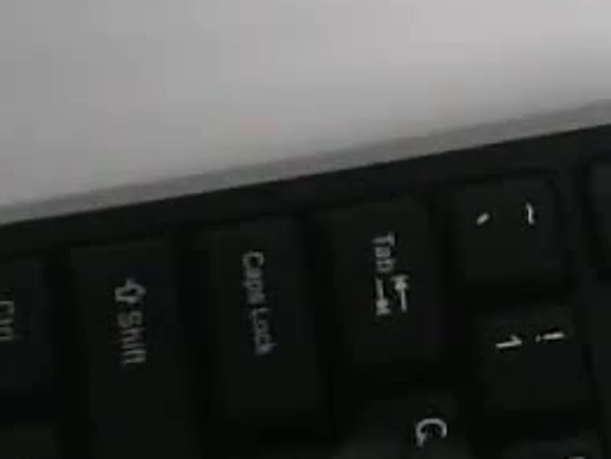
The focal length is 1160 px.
**Question:** Give me the range from the camera to the point at (372, 128). Report lengths in cm. Roughly is fine. Say it as you would aloud.
**Answer:** Nineteen centimetres

**Question:** Compute the depth difference, the point at (297, 74) minus the point at (285, 427). Report lengths in cm. Roughly is fine. Say it as you would aloud.
**Answer:** Three centimetres

**Question:** Compute the depth of the point at (273, 90) in camera coordinates. Report lengths in cm. Roughly is fine. Say it as you would aloud.
**Answer:** Nineteen centimetres

